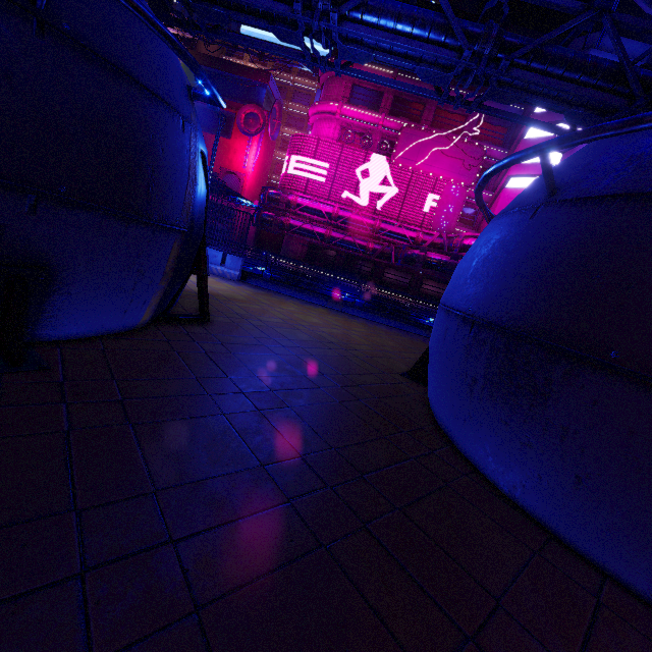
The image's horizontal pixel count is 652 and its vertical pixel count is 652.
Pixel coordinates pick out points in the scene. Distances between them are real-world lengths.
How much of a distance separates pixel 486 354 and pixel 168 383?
12.2 feet

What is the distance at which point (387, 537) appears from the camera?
2516mm

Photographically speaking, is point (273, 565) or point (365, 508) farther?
point (365, 508)

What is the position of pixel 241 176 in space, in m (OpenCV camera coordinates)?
(-12.18, -21.63, 47.25)

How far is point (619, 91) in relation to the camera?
939 centimetres

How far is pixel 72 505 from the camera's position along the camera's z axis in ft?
6.65

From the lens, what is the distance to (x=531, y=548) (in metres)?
2.87

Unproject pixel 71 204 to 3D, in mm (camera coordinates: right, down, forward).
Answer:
(-2631, -1260, 3375)

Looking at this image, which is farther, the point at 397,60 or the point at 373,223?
the point at 373,223

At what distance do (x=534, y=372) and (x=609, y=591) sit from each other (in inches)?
70.9

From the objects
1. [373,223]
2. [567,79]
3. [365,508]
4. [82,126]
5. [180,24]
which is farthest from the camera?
[373,223]

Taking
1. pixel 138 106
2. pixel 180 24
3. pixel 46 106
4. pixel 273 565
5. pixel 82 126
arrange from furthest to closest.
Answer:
pixel 180 24
pixel 138 106
pixel 82 126
pixel 46 106
pixel 273 565

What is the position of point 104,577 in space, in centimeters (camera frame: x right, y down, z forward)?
(-116, 131, 170)

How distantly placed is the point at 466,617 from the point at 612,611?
1359 millimetres

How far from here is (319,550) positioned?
2.23 meters

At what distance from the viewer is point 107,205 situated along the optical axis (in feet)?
12.0

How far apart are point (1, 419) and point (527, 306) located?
479cm

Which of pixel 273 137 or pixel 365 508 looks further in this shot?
pixel 273 137

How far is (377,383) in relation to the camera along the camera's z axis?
6039 millimetres

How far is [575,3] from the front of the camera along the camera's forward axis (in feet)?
29.4

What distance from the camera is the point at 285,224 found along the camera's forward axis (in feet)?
124

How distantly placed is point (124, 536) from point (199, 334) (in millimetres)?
4162

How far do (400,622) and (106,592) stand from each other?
162cm
